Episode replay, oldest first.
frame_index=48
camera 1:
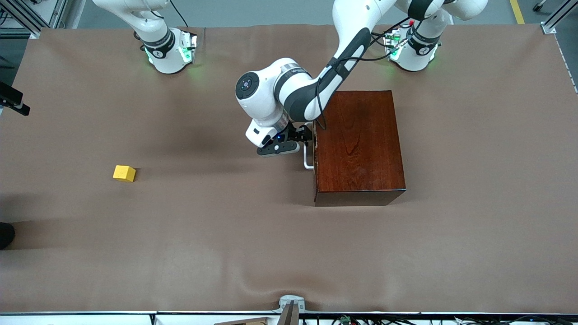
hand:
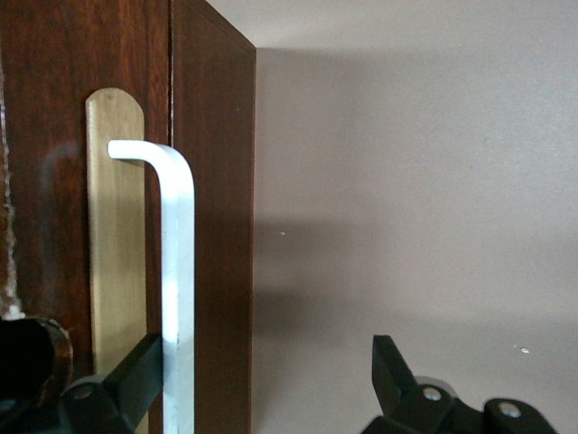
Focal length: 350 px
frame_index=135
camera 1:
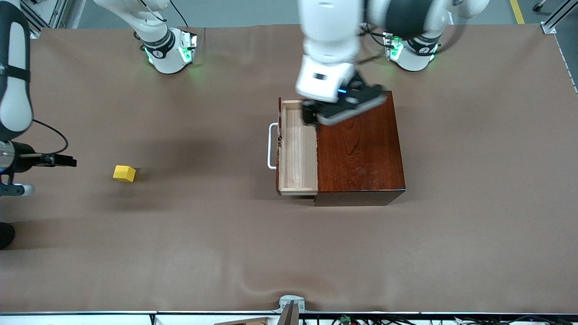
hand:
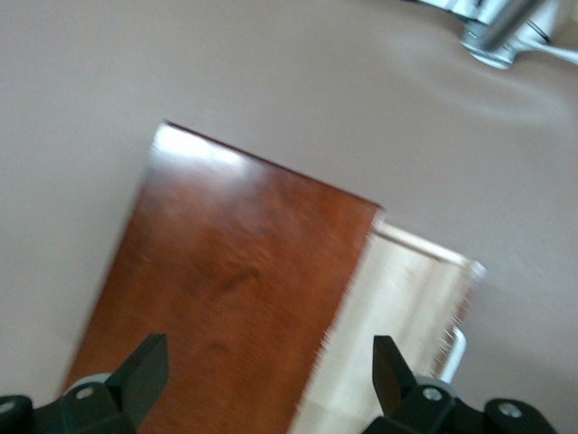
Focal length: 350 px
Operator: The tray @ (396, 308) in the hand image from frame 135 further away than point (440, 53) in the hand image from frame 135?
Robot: No
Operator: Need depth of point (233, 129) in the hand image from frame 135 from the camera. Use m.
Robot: 0.599 m
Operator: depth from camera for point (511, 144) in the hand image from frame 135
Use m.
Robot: 0.557 m
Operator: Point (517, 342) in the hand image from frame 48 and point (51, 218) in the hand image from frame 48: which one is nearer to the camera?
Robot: Point (51, 218) in the hand image from frame 48
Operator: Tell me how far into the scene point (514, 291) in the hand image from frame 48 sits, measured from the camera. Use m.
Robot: 0.239 m
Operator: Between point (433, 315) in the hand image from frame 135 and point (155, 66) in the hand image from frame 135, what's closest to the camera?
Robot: Point (433, 315) in the hand image from frame 135
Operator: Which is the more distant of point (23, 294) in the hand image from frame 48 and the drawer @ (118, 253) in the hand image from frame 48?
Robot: The drawer @ (118, 253) in the hand image from frame 48
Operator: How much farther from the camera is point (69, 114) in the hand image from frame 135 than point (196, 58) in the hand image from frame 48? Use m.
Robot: 0.425 m
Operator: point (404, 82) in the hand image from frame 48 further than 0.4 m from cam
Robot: No
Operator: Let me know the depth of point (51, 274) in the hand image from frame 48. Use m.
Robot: 0.126 m
